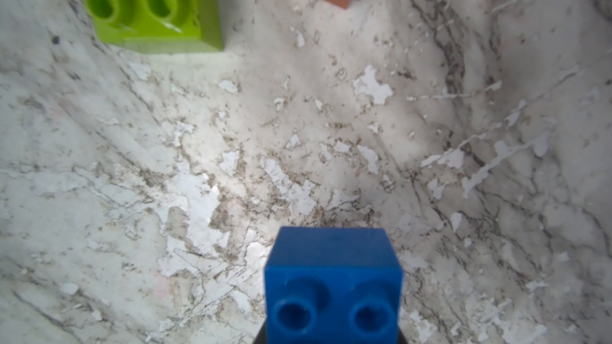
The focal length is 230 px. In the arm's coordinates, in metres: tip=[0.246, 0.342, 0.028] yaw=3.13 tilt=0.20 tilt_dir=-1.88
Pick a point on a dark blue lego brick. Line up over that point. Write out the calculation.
Dark blue lego brick: pixel (333, 272)
Where the gripper would land: (321, 274)
Error right in the picture ≈ 0.001 m
Error up in the picture ≈ 0.041 m
Picture right, in the arm's axes = (cos(yaw), sin(yaw)) = (cos(3.13), sin(3.13)) = (-1.000, 0.012)
Picture up, in the arm's axes = (-sin(yaw), cos(yaw)) = (-0.012, -1.000)
Move = error right × picture right + error up × picture up = 0.001 × (-1.000, 0.012) + 0.041 × (-0.012, -1.000) = (-0.001, -0.041) m
New position = tip + move = (0.246, 0.342) + (-0.001, -0.041) = (0.245, 0.301) m
Distance to move = √((-0.001)² + (-0.041)²) = 0.041 m
Already lined up (within 0.02 m)? 0.041 ≥ 0.02, so no
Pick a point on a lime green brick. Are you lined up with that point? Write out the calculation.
Lime green brick: pixel (152, 13)
Where the gripper would land: (321, 274)
Error right in the picture ≈ -0.049 m
Error up in the picture ≈ 0.099 m
Picture right, in the arm's axes = (cos(yaw), sin(yaw)) = (cos(3.13), sin(3.13)) = (-1.000, 0.012)
Picture up, in the arm's axes = (-sin(yaw), cos(yaw)) = (-0.012, -1.000)
Move = error right × picture right + error up × picture up = -0.049 × (-1.000, 0.012) + 0.099 × (-0.012, -1.000) = (0.048, -0.100) m
New position = tip + move = (0.246, 0.342) + (0.048, -0.100) = (0.294, 0.242) m
Distance to move = √(0.048² + (-0.100)²) = 0.111 m
Lined up (within 0.02 m)? 0.111 ≥ 0.02, so no
